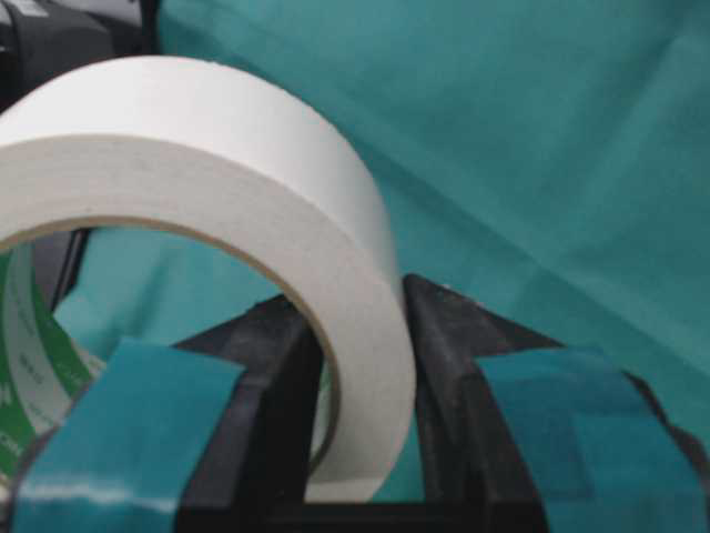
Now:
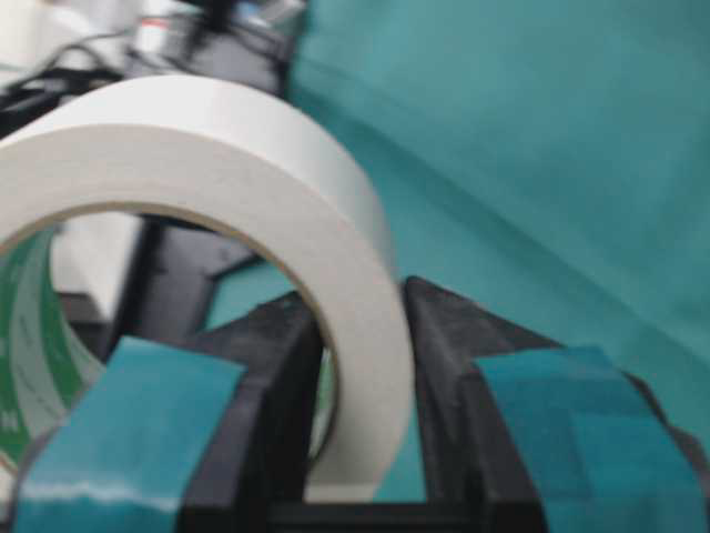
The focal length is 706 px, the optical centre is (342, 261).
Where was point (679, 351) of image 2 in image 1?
[578, 298]
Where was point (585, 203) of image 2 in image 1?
[483, 149]
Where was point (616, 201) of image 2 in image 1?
[515, 147]
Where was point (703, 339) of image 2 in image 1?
[602, 285]
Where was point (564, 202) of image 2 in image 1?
[461, 148]
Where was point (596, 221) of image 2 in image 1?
[495, 168]
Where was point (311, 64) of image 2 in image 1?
out of view
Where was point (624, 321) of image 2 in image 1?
[523, 269]
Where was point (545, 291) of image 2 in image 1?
[444, 240]
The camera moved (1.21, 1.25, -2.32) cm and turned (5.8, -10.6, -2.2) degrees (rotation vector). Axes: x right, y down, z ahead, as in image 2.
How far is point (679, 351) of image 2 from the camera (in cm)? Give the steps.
Match in image 1: (578, 298)
Lens distortion: small
Corrected for the turn = (578, 298) rotated by (-5.8, 10.6, 2.2) degrees = (735, 389)
Parallax in x = 735 - 679 = 56 px
Pixels from centre = 735 - 342 = 393 px
Depth = (focal length * move right - pixels from centre * move ahead) / parallax = (706 * 1.21 - 393 * (-2.32)) / 56 = (854.26 - (-911.76)) / 56 = 1766.02 / 56 = 31.5 cm
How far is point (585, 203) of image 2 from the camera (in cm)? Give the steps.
Match in image 1: (483, 149)
Lens distortion: small
Corrected for the turn = (483, 149) rotated by (-5.8, 10.6, 2.2) degrees = (627, 226)
Parallax in x = 627 - 585 = 42 px
Pixels from centre = 627 - 342 = 285 px
Depth = (focal length * move right - pixels from centre * move ahead) / parallax = (706 * 1.21 - 285 * (-2.32)) / 42 = (854.26 - (-661.2)) / 42 = 1515.46 / 42 = 36.1 cm
